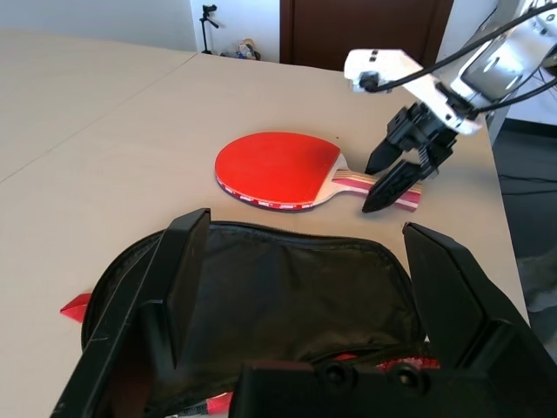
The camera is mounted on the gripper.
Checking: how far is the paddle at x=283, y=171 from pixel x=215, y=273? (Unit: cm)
They're about 17.1 centimeters apart.

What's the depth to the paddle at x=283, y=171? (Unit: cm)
Roughly 43.4 centimeters.

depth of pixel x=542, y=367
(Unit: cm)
6.9 centimeters, roughly.

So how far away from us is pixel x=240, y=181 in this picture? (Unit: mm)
I'd estimate 419 millimeters.

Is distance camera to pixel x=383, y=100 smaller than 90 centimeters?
Yes.

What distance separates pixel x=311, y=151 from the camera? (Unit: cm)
The camera is 46.4 centimeters from pixel x=311, y=151.

